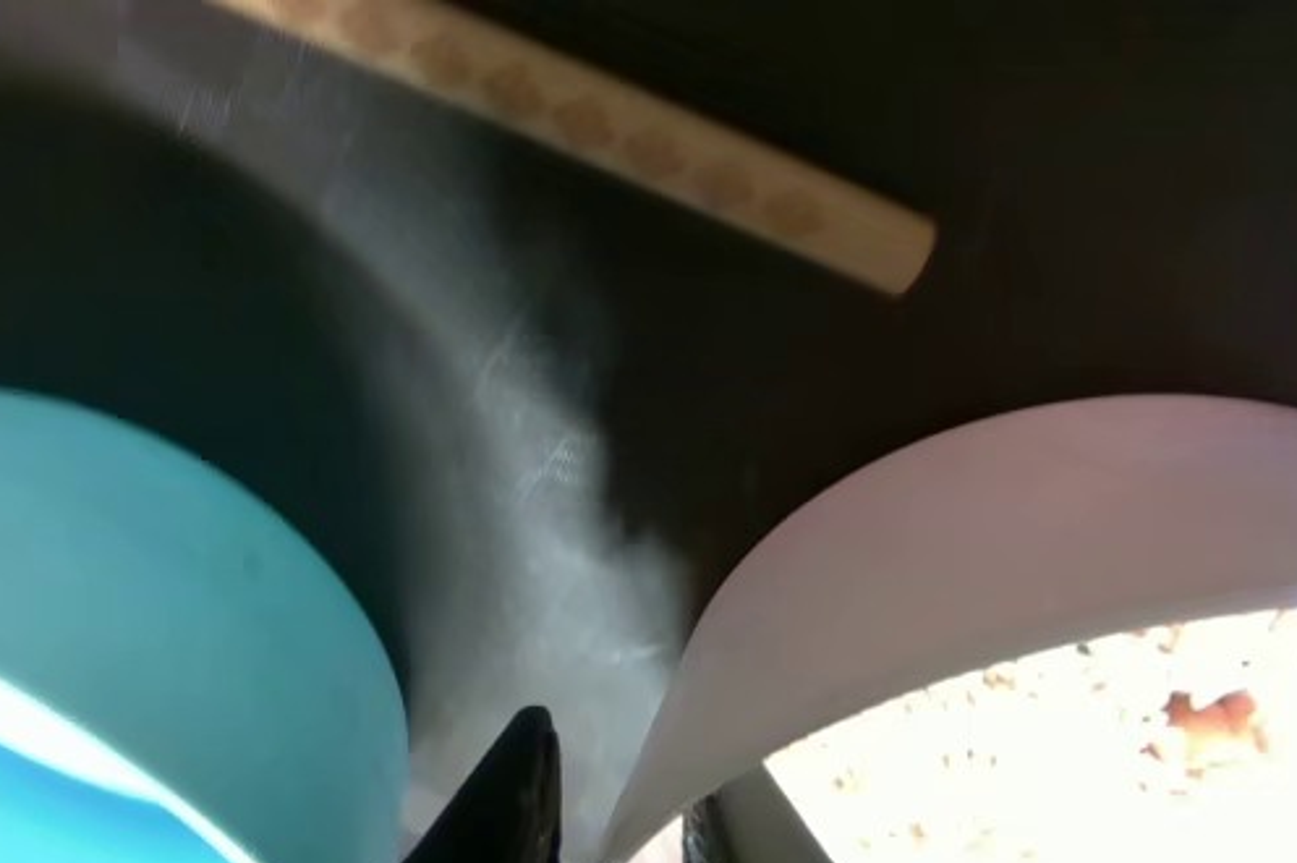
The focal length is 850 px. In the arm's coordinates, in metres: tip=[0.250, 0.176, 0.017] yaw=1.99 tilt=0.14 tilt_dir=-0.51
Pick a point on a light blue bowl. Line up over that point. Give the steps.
Light blue bowl: at (92, 691)
Spot straight below the gripper: (633, 627)
Error right in the image ≈ -0.041 m
Error up in the image ≈ 0.025 m (as if seen from straight overhead; perspective puts the point's pixel below the landing spot)
Image right, in the arm's axes = (cos(yaw), sin(yaw)) = (cos(1.99), sin(1.99)) = (-0.407, 0.913)
Image up, in the arm's axes = (-sin(yaw), cos(yaw)) = (-0.913, -0.407)
Move = error right × image right + error up × image up = -0.041 × (-0.407, 0.913) + 0.025 × (-0.913, -0.407) = (-0.006, -0.048) m
Target = tip + move = (0.250, 0.176) + (-0.006, -0.048) = (0.244, 0.128) m
Length of the move = √((-0.006)² + (-0.048)²) = 0.048 m
Lined up to begin with (within 0.02 m)? 0.048 ≥ 0.02, so no
